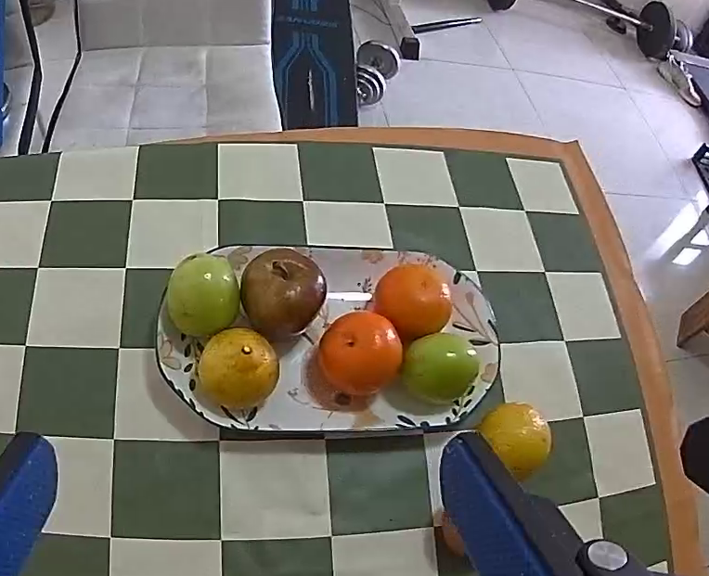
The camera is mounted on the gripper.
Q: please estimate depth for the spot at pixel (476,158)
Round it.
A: 24 inches
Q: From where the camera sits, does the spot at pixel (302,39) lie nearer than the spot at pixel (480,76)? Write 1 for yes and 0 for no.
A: 1
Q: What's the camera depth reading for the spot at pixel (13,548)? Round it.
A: 3 inches
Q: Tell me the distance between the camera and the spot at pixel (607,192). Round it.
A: 69 inches
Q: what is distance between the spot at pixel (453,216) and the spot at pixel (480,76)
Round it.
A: 62 inches
